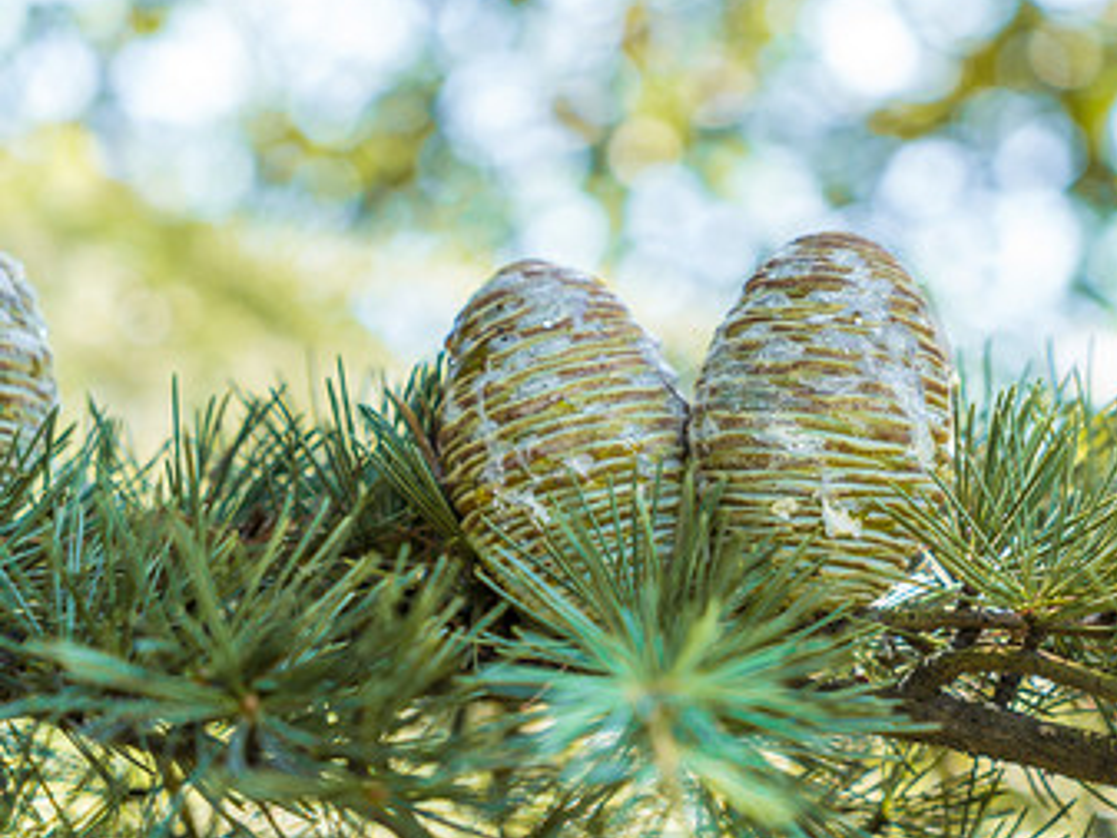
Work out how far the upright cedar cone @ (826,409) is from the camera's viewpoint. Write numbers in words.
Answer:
sixteen inches
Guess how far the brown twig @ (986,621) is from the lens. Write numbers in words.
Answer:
sixteen inches
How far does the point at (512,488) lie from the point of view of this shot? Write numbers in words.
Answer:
sixteen inches
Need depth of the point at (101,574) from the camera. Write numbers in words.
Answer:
sixteen inches
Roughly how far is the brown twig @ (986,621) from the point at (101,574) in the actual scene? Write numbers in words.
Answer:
seven inches
